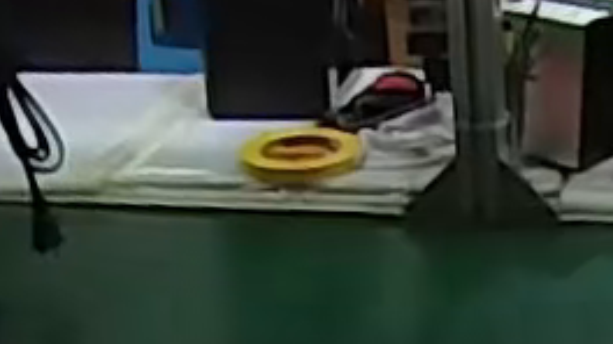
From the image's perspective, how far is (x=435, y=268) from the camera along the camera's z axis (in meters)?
1.302

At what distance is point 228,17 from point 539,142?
1.219ft

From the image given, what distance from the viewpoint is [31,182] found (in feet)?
3.870

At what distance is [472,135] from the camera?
4.042 ft

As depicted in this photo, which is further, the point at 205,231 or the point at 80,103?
the point at 80,103

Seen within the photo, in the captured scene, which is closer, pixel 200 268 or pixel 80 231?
pixel 80 231

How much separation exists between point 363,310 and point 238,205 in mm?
160

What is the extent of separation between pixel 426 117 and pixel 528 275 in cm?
21.7

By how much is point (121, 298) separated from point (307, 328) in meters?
0.221

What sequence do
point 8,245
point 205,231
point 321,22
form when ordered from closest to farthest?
point 8,245
point 205,231
point 321,22

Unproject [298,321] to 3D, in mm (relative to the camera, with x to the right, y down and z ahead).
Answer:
(-8, 148, 1408)

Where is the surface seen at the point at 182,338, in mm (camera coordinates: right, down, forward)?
(-116, 155, 1341)

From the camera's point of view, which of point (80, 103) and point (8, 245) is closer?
point (8, 245)

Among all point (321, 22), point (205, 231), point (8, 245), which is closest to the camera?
point (8, 245)

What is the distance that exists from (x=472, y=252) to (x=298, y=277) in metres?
0.190

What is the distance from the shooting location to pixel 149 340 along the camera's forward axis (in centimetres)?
129.6

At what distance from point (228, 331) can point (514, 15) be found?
0.417 meters

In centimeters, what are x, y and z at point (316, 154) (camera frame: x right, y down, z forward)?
(1.0, -1.7, 137.6)

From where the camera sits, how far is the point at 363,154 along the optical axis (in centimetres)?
136.5

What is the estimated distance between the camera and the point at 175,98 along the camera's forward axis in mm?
1592

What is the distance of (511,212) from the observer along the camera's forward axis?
48.64 inches

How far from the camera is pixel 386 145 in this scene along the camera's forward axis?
4.513 feet

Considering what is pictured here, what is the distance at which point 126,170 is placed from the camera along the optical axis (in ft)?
4.641
